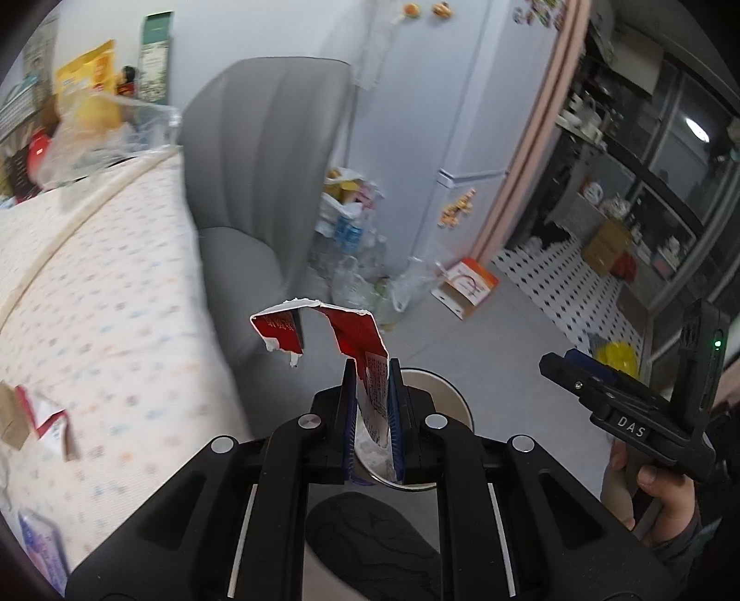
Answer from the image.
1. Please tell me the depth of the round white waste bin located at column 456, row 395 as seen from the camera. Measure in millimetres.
roughly 527 millimetres
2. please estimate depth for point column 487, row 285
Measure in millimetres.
roughly 1239 millimetres
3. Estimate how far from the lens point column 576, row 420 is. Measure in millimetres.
roughly 959 millimetres
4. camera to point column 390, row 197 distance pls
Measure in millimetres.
roughly 1060 millimetres
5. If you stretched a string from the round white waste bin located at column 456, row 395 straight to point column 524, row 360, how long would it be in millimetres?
roughly 810 millimetres
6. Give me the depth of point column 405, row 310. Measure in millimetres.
roughly 1040 millimetres
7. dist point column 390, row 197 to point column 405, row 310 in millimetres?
roughly 443 millimetres
